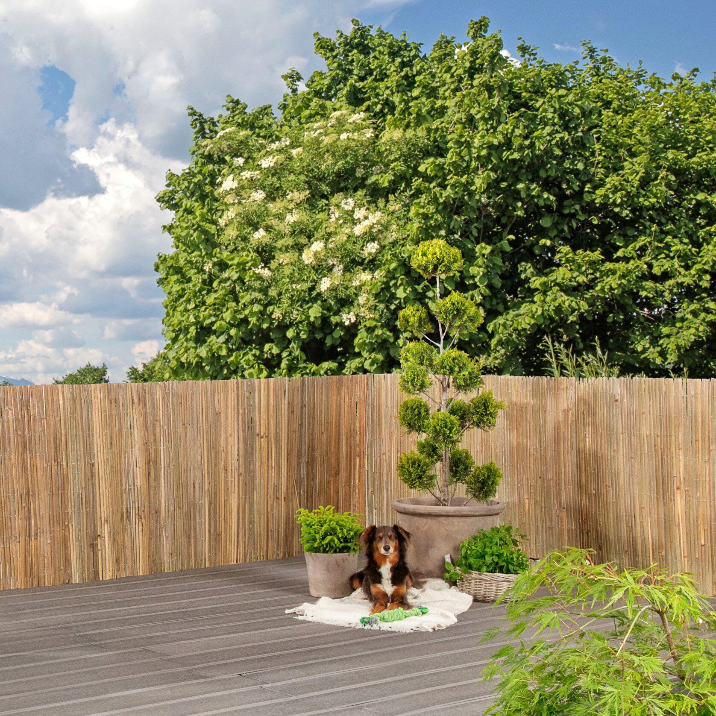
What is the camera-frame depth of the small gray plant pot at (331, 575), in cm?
543.4
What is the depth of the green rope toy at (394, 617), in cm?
477.0
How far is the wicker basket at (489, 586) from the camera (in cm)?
541.0
